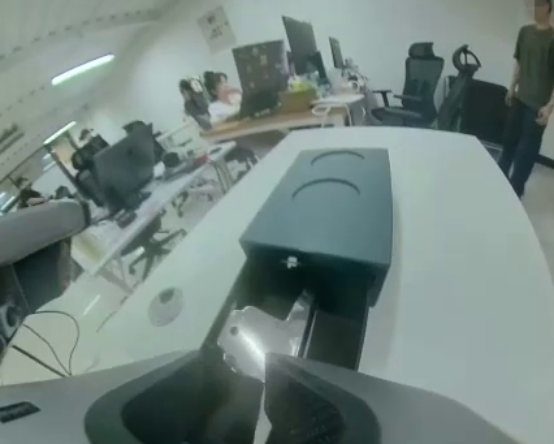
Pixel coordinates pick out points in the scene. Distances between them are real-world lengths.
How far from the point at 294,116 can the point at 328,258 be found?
3.889 ft

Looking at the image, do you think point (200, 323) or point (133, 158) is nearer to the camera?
point (200, 323)

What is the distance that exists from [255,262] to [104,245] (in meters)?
0.58

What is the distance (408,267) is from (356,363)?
0.520ft

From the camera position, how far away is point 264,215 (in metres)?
0.24

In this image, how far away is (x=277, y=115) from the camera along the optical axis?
49.05 inches

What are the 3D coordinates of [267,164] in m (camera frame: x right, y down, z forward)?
(-0.026, -0.173, 0.596)

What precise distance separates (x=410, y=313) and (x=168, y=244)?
2085mm

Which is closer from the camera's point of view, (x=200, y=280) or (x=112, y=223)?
(x=200, y=280)

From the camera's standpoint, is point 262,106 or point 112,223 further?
point 262,106

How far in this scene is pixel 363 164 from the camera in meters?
0.29

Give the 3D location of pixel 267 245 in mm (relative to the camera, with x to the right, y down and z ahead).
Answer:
(-10, 24, 205)

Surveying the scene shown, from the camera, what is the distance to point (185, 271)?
12.15 inches

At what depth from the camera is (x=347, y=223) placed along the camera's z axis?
20.4 centimetres

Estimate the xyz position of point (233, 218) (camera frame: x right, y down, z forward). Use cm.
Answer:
(-9.1, -0.9, 40.9)

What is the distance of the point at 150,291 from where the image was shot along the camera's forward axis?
28.5 cm

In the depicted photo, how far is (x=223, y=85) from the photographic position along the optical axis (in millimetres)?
1847

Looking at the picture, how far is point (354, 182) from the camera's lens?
0.853 feet

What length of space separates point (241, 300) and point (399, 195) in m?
0.33

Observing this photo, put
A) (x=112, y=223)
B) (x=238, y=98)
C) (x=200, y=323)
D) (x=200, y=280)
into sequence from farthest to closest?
(x=238, y=98)
(x=112, y=223)
(x=200, y=280)
(x=200, y=323)

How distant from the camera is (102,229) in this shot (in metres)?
0.61

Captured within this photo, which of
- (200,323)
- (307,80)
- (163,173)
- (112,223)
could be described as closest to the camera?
(200,323)

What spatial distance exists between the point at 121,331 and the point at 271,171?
20.28 inches
